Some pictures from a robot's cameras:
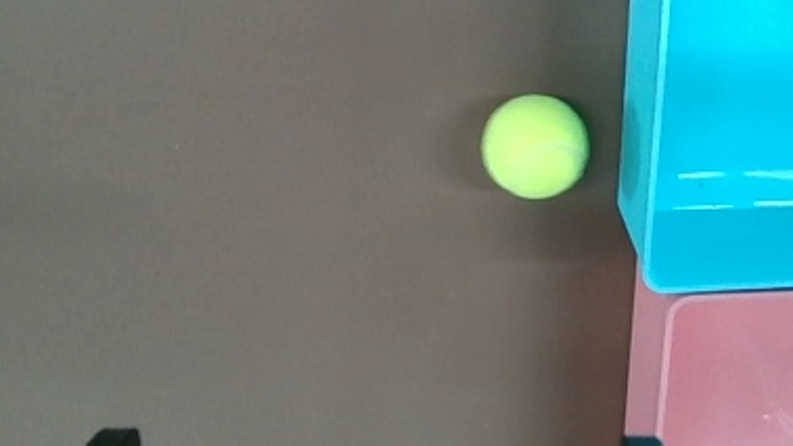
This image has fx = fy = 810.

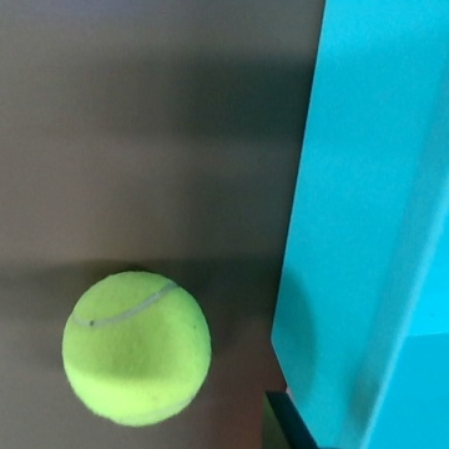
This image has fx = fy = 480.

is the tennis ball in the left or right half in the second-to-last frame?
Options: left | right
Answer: right
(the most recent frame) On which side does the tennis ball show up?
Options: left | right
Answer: left
